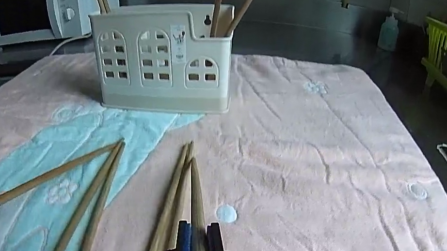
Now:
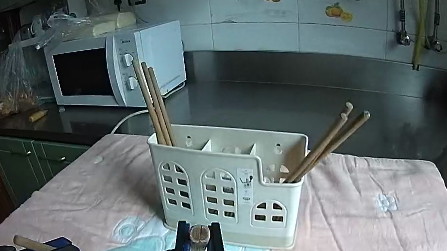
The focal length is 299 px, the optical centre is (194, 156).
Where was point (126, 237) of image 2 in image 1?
[64, 118]
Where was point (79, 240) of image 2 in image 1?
[18, 125]
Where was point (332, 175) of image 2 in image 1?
[261, 68]
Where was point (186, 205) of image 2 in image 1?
[123, 74]
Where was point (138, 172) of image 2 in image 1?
[76, 73]
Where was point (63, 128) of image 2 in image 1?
[1, 64]
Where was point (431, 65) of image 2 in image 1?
[360, 4]
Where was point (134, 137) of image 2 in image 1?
[71, 54]
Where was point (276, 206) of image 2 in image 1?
[208, 63]
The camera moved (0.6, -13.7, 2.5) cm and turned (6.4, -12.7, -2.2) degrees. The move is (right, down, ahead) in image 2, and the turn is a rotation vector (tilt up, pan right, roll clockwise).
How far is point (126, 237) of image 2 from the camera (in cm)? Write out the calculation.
Same point in image 1: (64, 118)
Lens distortion: too large to triangulate
Depth ≈ 42.9 cm
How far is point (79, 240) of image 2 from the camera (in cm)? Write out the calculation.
Same point in image 1: (18, 125)
Lens distortion: too large to triangulate
Depth ≈ 42.3 cm
